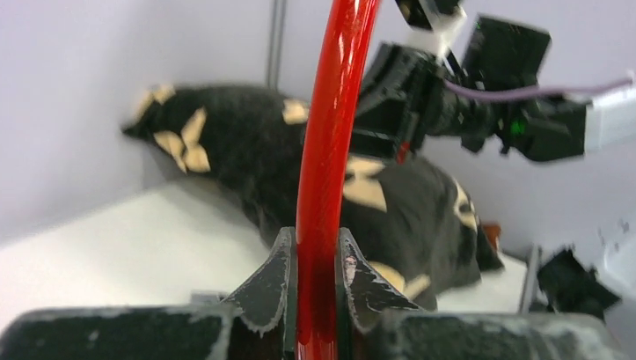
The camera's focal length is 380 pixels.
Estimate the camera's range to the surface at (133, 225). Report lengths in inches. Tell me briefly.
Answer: Roughly 26.3 inches from the viewpoint.
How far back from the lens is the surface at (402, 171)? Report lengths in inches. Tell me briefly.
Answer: Roughly 23.4 inches.
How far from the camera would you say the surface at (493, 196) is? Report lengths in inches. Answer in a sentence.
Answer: That's 32.3 inches.
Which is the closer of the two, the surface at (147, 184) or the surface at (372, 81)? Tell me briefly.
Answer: The surface at (372, 81), by the look of it.
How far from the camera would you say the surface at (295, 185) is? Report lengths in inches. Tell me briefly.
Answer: 23.4 inches.
